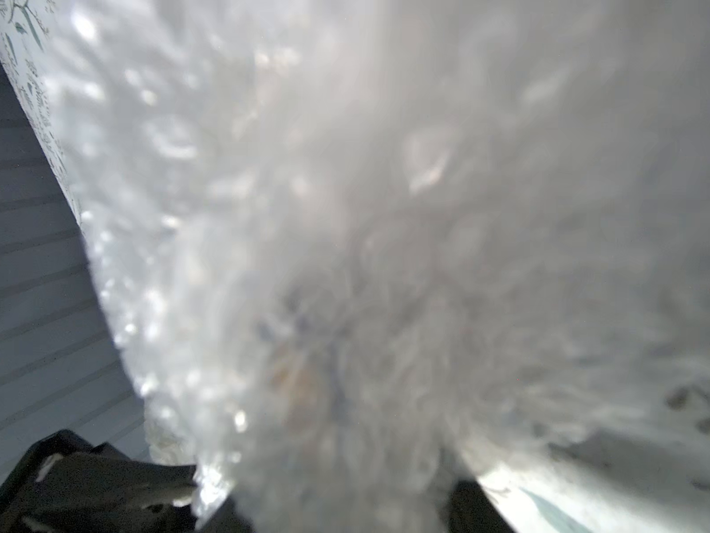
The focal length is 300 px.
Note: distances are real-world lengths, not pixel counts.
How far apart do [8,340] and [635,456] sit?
27.98 inches

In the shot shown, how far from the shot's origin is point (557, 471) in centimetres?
9.2

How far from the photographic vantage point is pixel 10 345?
46.3cm

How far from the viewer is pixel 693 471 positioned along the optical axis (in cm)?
6.8

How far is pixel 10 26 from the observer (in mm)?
319

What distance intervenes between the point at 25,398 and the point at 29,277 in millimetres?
172

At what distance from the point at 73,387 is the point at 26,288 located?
6.52 inches

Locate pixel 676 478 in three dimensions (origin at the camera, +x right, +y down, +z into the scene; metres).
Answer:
(0.078, 0.048, 0.071)

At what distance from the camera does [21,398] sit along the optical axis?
46.8cm

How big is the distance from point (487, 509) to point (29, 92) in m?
0.570

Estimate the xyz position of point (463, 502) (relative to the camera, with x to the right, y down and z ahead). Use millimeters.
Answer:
(26, 52, 71)

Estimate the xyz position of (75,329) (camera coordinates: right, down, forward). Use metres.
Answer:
(-0.470, 0.099, 0.514)

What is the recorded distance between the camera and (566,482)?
9.1cm

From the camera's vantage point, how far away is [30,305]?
0.480 meters

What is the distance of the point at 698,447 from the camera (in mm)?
67

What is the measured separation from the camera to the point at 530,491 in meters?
0.099

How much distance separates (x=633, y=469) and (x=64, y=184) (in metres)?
0.607

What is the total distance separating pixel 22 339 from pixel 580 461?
696mm
